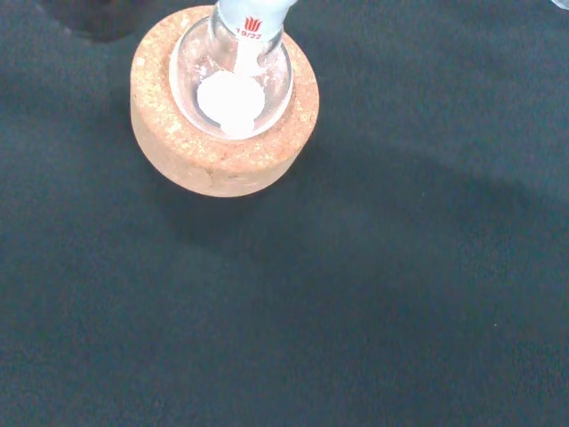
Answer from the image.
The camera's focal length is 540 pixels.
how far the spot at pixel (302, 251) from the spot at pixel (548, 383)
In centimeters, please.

13.1 cm

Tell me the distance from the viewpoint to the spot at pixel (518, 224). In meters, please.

0.281 m

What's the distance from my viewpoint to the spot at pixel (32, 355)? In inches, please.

7.8 in

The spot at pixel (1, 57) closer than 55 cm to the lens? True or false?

True

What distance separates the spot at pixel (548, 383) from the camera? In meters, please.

0.255 m

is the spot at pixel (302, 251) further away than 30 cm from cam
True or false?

False

